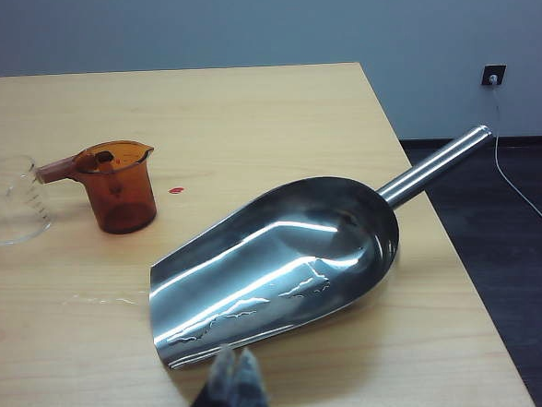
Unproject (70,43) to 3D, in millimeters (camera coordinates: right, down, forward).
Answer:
(-849, -676, 1792)

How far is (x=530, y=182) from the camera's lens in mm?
1821

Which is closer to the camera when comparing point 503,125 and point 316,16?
point 316,16

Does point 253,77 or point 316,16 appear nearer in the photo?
point 253,77

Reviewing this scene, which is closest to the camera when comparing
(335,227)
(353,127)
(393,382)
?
(393,382)

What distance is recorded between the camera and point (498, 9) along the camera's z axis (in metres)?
1.72

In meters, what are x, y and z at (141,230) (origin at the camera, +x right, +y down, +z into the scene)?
(-0.112, 0.023, 0.364)

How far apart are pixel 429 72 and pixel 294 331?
73.50 inches

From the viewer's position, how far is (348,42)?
178.5 cm

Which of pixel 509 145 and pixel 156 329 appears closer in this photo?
pixel 156 329

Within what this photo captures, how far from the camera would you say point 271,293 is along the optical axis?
0.29 meters

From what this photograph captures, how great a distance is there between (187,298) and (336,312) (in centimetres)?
9.9

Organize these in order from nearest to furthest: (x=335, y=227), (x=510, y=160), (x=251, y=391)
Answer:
(x=251, y=391)
(x=335, y=227)
(x=510, y=160)

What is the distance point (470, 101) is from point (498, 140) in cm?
26.9

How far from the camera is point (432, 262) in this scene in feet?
1.03

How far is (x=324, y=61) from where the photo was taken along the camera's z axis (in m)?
1.83

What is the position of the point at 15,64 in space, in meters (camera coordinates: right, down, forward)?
(-1.119, -0.610, 1.851)

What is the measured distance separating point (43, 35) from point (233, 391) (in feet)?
6.81

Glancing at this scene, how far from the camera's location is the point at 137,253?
338mm

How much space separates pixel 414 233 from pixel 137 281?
0.22 m

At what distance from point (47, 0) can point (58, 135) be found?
1499 millimetres

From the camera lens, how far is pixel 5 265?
1.093 feet

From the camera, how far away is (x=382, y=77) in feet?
6.16
